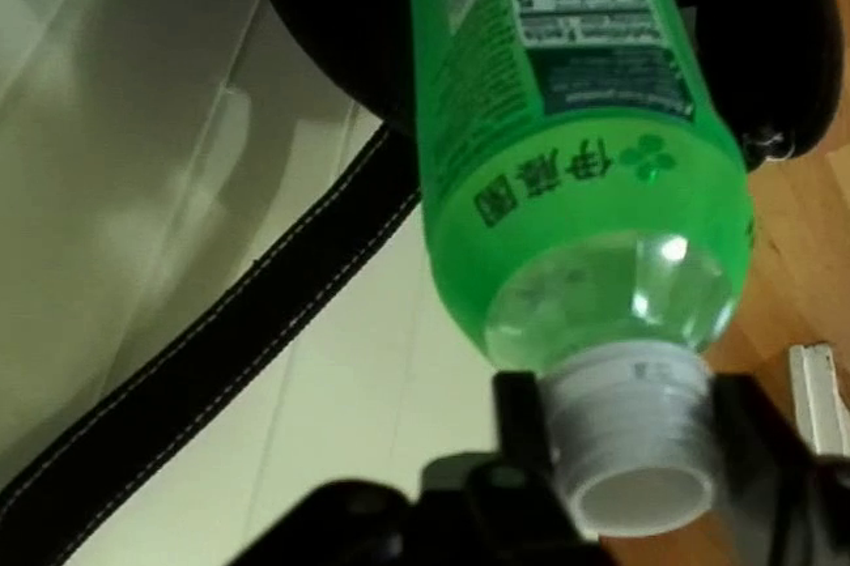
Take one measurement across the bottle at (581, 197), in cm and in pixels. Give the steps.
Physical size ~ 6.1 cm
Endpoints: (423, 204), (748, 190)
Apparent size = sqrt((748 - 423)**2 + (204 - 190)**2) = 325 px
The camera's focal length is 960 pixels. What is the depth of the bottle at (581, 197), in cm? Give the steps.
Depth = focal length * physical size / apparent size = 960 * 6.1 / 325 = 18.0 cm
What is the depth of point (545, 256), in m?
0.165
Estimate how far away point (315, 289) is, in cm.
37.9
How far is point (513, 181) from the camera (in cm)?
16.9
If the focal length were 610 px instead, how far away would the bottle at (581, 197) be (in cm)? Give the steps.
Depth = focal length * physical size / apparent size = 610 * 6.1 / 325 = 11.4 cm
